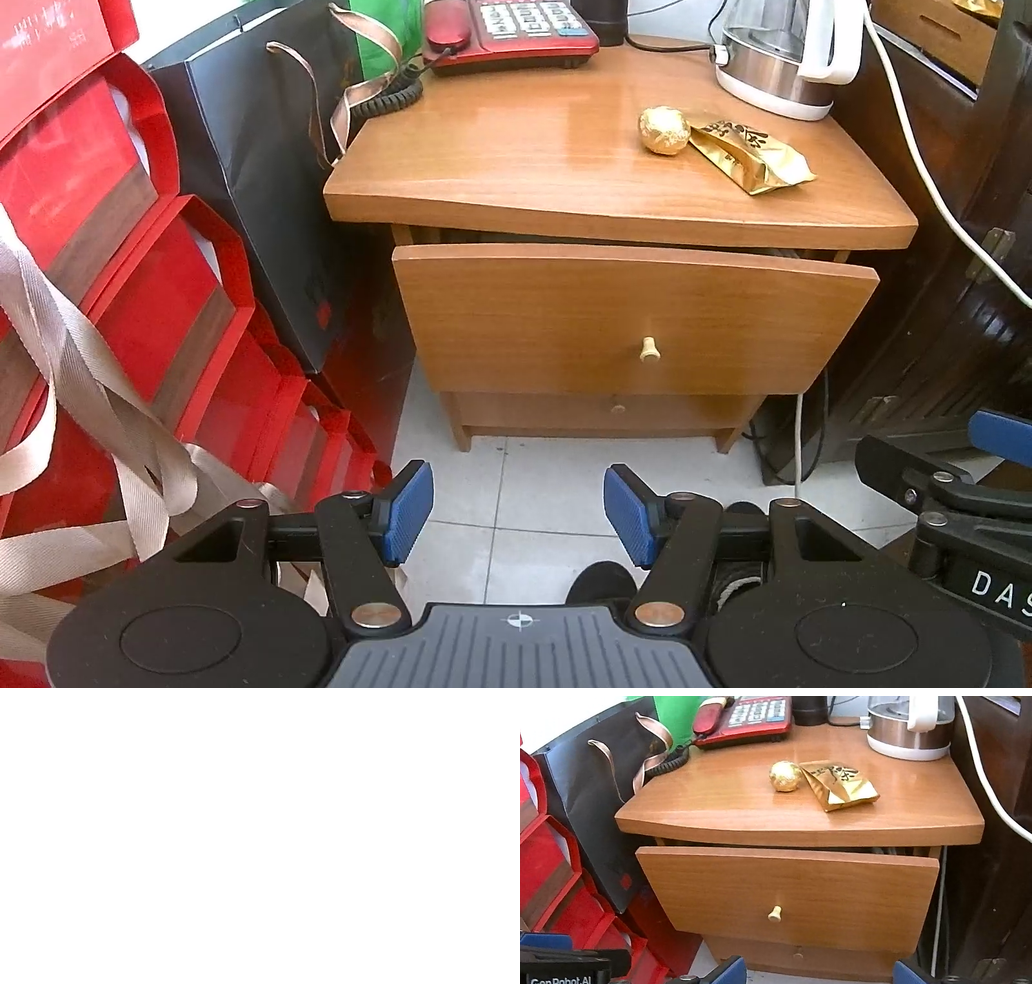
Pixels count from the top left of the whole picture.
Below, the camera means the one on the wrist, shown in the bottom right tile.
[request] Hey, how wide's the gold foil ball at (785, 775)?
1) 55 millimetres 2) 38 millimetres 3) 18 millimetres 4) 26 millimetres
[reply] 2) 38 millimetres
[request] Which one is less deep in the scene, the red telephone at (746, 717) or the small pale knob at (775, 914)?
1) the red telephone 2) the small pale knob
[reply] 2) the small pale knob
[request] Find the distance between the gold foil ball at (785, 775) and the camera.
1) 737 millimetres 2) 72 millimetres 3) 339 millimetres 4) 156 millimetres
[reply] 3) 339 millimetres
